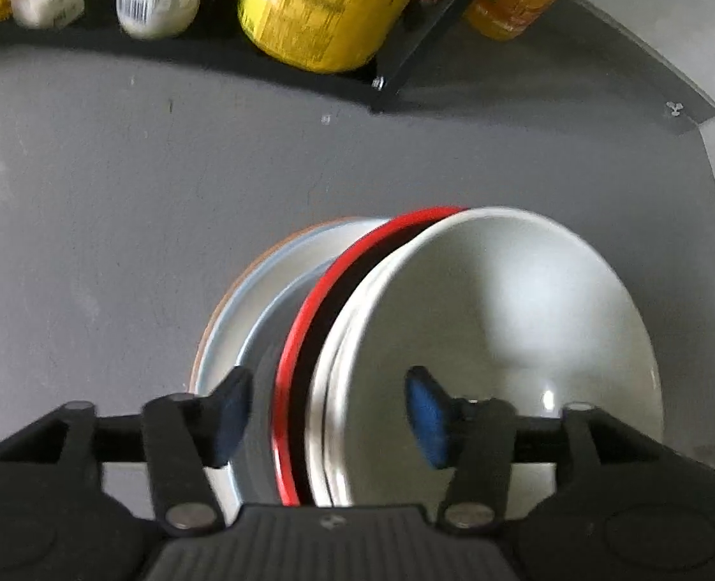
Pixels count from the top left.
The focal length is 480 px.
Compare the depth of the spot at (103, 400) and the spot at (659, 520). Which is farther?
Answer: the spot at (103, 400)
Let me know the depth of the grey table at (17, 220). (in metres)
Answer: around 0.206 m
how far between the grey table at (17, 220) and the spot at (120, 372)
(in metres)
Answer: around 0.101 m
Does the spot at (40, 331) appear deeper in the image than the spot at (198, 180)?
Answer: no
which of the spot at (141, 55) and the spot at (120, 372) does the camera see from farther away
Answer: the spot at (141, 55)
